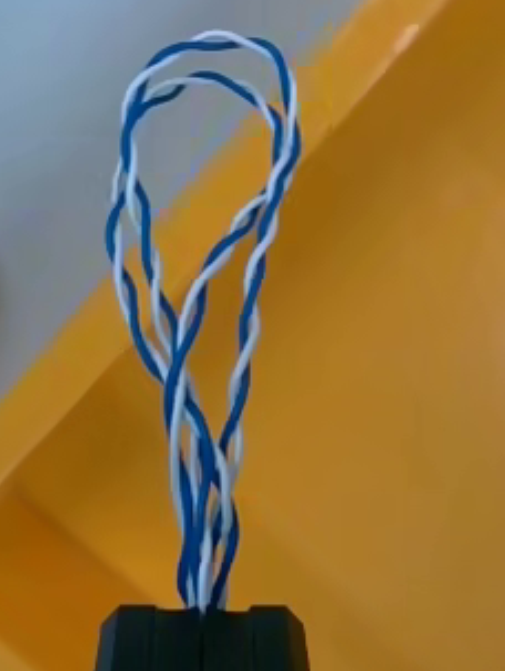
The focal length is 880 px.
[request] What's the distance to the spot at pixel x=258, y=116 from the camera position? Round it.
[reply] Around 29 cm
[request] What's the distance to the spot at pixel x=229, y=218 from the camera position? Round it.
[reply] Around 23 cm
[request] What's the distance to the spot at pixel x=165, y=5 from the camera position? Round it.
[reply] Around 28 cm
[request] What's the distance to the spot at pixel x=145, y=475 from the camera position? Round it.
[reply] Around 32 cm
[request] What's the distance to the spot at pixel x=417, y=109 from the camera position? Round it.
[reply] Around 29 cm
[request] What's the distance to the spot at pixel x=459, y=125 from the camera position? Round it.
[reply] Around 29 cm
